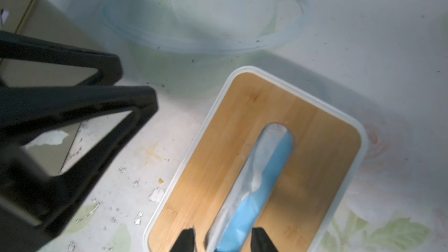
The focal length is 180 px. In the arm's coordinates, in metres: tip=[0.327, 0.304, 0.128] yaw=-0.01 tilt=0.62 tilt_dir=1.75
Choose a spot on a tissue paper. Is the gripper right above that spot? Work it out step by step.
Tissue paper: at (258, 188)
Where the gripper would land: (226, 208)
Error right in the image ≈ 0.026 m
Error up in the image ≈ 0.016 m
Image right, in the arm's axes = (cos(yaw), sin(yaw)) = (cos(-0.01), sin(-0.01)) = (1.000, -0.010)
Image up, in the arm's axes = (-sin(yaw), cos(yaw)) = (0.010, 1.000)
Move = error right × image right + error up × image up = 0.026 × (1.000, -0.010) + 0.016 × (0.010, 1.000) = (0.026, 0.016) m
New position = tip + move = (0.327, 0.304) + (0.026, 0.016) = (0.353, 0.320) m
Length of the move = √(0.026² + 0.016²) = 0.031 m
Lined up (within 0.02 m)? 0.031 ≥ 0.02, so no
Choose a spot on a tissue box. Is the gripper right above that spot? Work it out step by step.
Tissue box: at (235, 138)
Where the gripper would land: (226, 208)
Error right in the image ≈ 0.007 m
Error up in the image ≈ 0.053 m
Image right, in the arm's axes = (cos(yaw), sin(yaw)) = (cos(-0.01), sin(-0.01)) = (1.000, -0.010)
Image up, in the arm's axes = (-sin(yaw), cos(yaw)) = (0.010, 1.000)
Move = error right × image right + error up × image up = 0.007 × (1.000, -0.010) + 0.053 × (0.010, 1.000) = (0.008, 0.053) m
New position = tip + move = (0.327, 0.304) + (0.008, 0.053) = (0.335, 0.357) m
Length of the move = √(0.008² + 0.053²) = 0.054 m
Lined up (within 0.02 m)? 0.054 ≥ 0.02, so no
